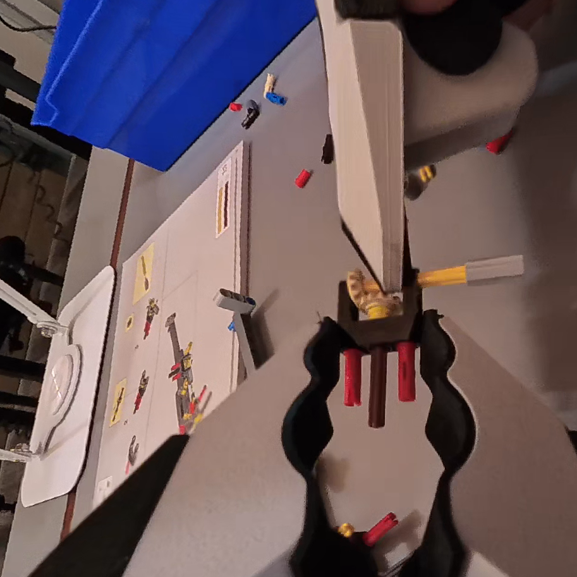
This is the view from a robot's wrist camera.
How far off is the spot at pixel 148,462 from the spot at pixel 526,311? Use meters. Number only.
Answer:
0.134
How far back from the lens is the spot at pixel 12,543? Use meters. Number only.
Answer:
0.544
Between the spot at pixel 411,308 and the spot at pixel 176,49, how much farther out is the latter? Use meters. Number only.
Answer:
0.275
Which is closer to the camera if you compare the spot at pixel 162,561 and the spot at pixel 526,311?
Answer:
spot at pixel 162,561
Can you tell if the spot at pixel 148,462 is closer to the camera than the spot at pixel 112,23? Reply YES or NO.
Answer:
YES
